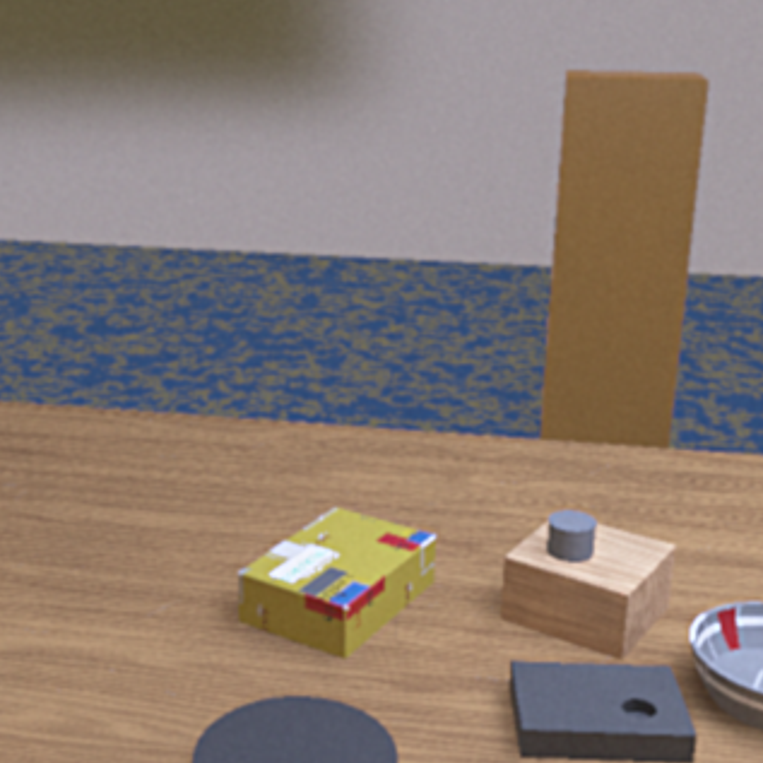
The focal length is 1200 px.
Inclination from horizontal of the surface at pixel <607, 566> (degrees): 1
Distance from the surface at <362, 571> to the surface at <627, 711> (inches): 7
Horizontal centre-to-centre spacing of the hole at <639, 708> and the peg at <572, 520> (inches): 5
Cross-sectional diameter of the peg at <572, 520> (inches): 1
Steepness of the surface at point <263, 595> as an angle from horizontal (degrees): 89
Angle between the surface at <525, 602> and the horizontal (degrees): 90
